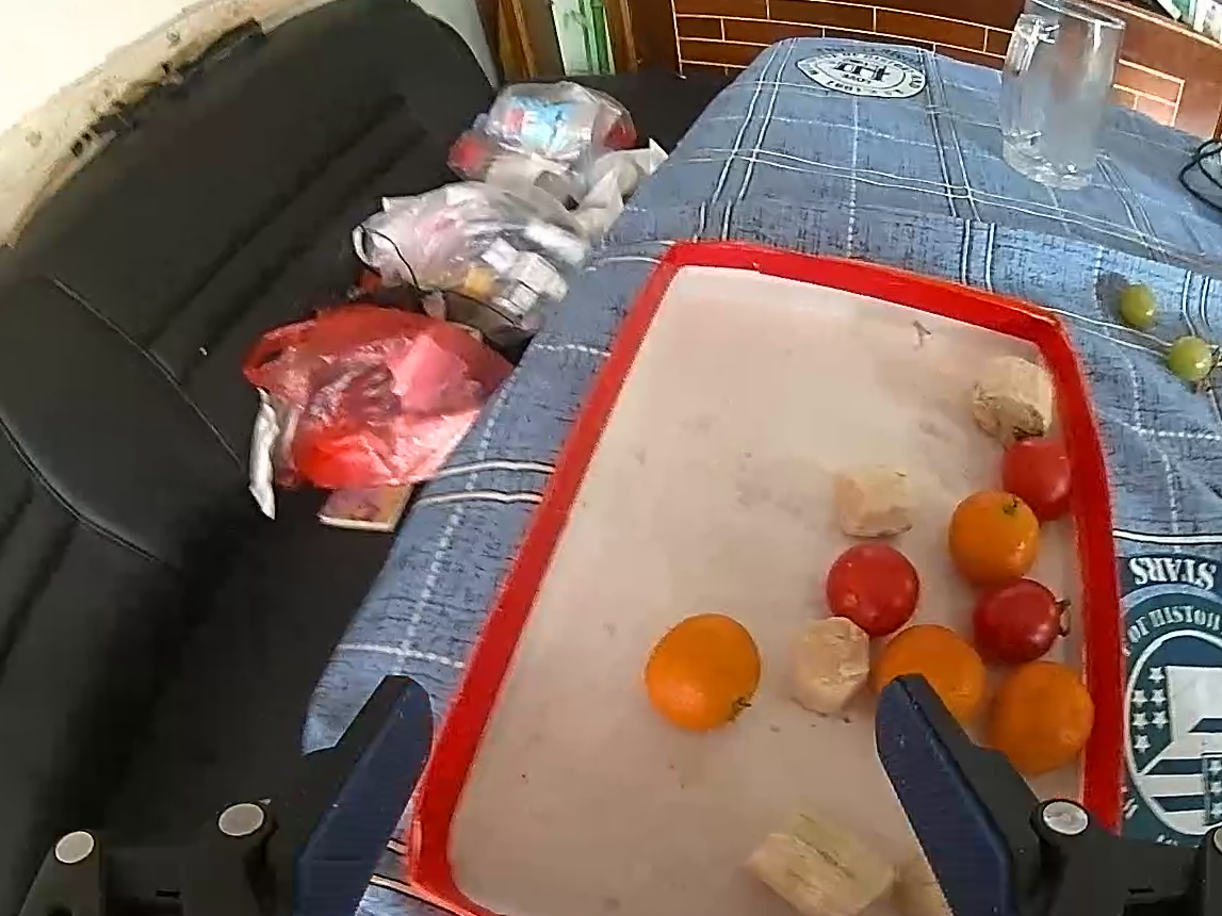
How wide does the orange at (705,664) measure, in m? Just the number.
0.036
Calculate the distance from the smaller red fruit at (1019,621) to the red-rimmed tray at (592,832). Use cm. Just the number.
15.4
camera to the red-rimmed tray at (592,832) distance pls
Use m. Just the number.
0.186
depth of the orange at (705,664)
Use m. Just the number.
0.186
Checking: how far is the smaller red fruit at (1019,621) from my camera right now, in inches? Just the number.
7.6
